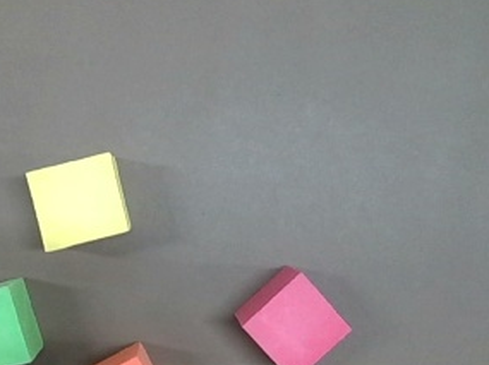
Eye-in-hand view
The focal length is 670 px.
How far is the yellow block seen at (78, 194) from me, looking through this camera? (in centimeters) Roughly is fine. around 48 cm
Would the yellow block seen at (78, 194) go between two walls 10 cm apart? yes
